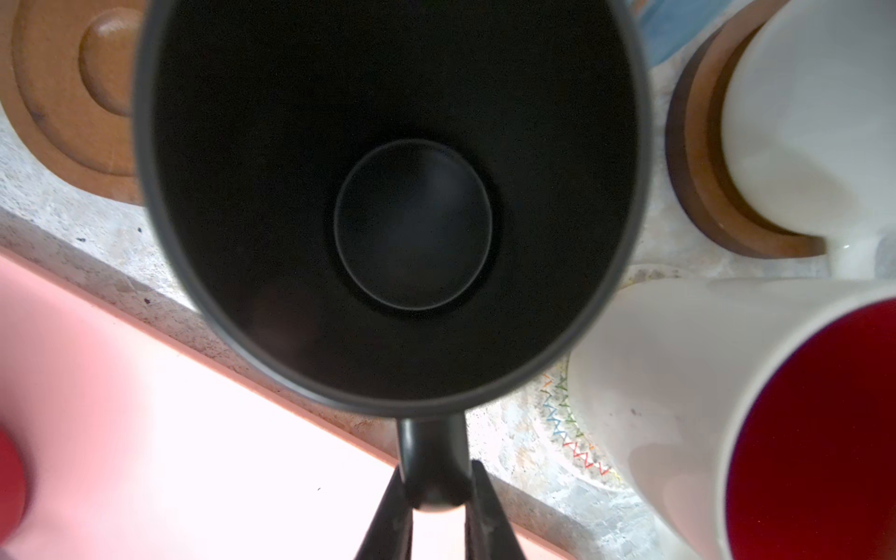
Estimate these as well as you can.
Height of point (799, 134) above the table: 0.043 meters
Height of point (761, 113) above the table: 0.034 meters
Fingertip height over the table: 0.063 meters
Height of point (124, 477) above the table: 0.000 meters
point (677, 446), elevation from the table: 0.077 meters
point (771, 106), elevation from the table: 0.037 meters
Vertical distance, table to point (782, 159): 0.037 meters
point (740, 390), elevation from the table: 0.087 meters
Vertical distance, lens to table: 0.153 meters
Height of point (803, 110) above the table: 0.045 meters
